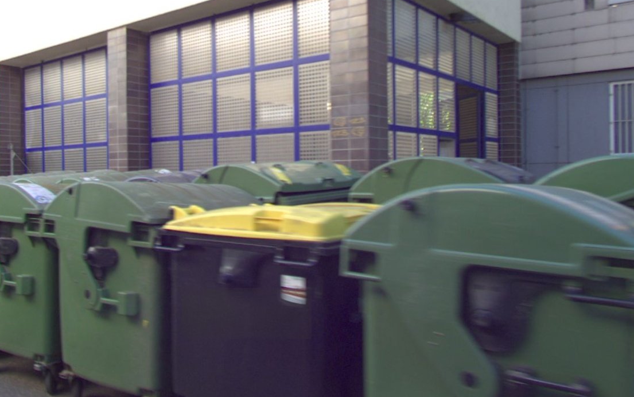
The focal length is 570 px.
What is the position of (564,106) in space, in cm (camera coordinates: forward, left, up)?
(1122, -444, 165)

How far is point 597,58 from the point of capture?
35.5 feet

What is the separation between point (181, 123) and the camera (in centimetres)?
878

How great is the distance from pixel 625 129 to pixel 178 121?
7690 millimetres

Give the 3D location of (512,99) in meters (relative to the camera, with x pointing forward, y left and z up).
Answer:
(11.36, -3.59, 1.82)

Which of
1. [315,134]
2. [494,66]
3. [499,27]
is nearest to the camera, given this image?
[315,134]

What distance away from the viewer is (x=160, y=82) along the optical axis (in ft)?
29.6

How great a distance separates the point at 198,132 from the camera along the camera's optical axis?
8.62 meters

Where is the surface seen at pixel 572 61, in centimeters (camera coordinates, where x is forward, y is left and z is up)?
(1100, -450, 240)

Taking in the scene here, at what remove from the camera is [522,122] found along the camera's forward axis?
1144 centimetres

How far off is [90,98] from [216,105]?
331cm

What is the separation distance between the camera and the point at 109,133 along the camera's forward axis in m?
9.93

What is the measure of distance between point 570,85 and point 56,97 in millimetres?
9726

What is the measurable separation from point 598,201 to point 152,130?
26.7 feet

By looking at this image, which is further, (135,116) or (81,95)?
(81,95)

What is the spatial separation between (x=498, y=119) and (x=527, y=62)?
1.19m

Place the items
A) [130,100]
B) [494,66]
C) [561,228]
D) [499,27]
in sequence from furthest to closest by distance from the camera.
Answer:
[494,66], [499,27], [130,100], [561,228]

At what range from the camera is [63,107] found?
10.7m

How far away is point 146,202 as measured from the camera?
9.85 ft

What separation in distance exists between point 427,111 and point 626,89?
4425 millimetres

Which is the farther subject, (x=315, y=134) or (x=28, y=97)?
(x=28, y=97)

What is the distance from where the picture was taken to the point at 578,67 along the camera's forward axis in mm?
10927

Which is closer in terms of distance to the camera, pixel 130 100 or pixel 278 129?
pixel 278 129
